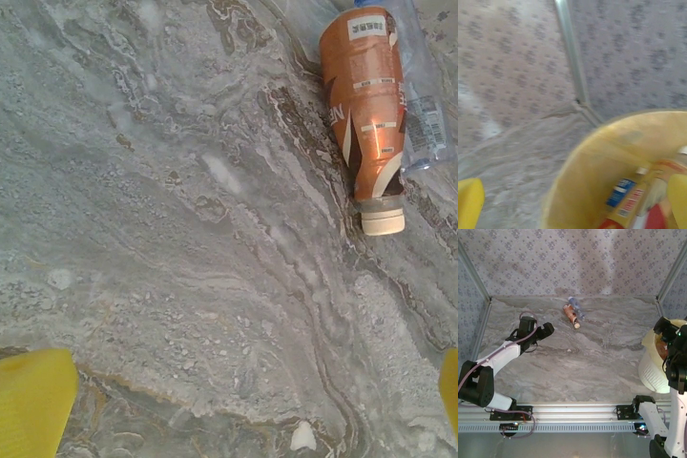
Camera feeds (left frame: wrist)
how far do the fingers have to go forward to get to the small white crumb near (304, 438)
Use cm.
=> 9.1 centimeters or so.
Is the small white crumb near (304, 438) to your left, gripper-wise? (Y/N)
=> N
